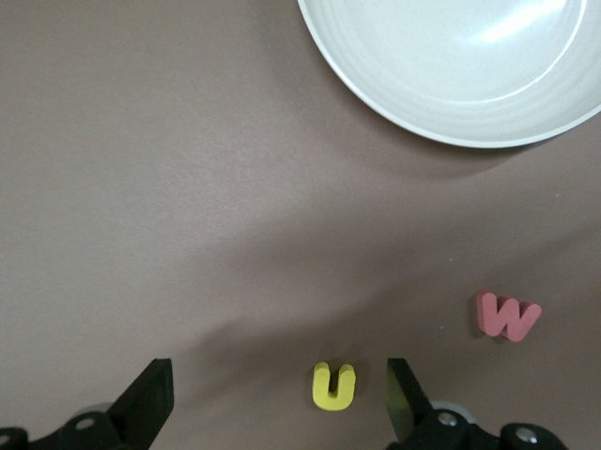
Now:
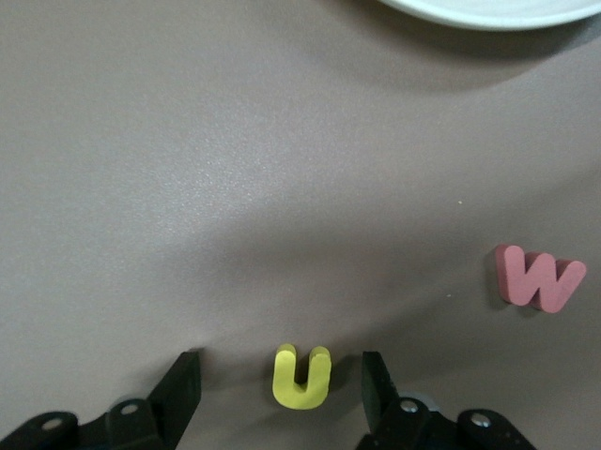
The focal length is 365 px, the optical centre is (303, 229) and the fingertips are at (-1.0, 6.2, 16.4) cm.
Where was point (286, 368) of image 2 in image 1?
[323, 380]
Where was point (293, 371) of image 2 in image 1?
[327, 383]
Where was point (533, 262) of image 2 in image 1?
[503, 304]
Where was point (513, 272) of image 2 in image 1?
[488, 311]
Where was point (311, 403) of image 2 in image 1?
[340, 406]
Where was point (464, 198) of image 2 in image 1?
[453, 256]
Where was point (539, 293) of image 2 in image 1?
[507, 327]
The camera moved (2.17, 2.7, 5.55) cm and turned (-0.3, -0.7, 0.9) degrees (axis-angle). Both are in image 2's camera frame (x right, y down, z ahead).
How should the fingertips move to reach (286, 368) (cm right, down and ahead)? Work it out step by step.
Match in image 1: (323, 380)
Lens distortion: small
With the camera's turn undone = (323, 380) rotated by (0.3, 0.7, -0.9) degrees = (330, 378)
Parallax in x = 330 - 286 = 44 px
Pixels from centre = 330 - 303 = 27 px
Depth = (focal length × move right - pixels from centre × move ahead) / parallax = (365 × 2.17 - 27 × 5.55) / 44 = (792.05 - 149.85) / 44 = 642.2 / 44 = 14.6 cm
Right of the camera = (x - centre x) × depth / focal length = (286 - 303) × 14.6 / 365 = -0.7 cm
Down from the camera = (y - centre y) × depth / focal length = (368 - 229) × 14.6 / 365 = 5.6 cm
Offset = (right, down, depth) - fingertips = (-0.7, 5.6, 14.6) - (-1.0, 6.2, 16.4) = (0.3, -0.6, -1.8) cm
Between the fingers? yes
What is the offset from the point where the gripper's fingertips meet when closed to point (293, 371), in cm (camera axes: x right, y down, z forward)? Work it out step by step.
Match in image 1: (327, 383)
Lens distortion: small
With the camera's turn undone = (327, 383) rotated by (0.3, 0.7, -0.9) degrees = (334, 380)
Parallax in x = 334 - 293 = 41 px
Pixels from centre = 334 - 303 = 31 px
Depth = (focal length × move right - pixels from centre × move ahead) / parallax = (365 × 2.17 - 31 × 5.55) / 41 = (792.05 - 172.05) / 41 = 620 / 41 = 15.1 cm
Right of the camera = (x - centre x) × depth / focal length = (293 - 303) × 15.1 / 365 = -0.4 cm
Down from the camera = (y - centre y) × depth / focal length = (371 - 229) × 15.1 / 365 = 5.9 cm
Offset = (right, down, depth) - fingertips = (-0.4, 5.9, 15.1) - (-1.0, 6.2, 16.4) = (0.6, -0.3, -1.3) cm
Between the fingers? yes
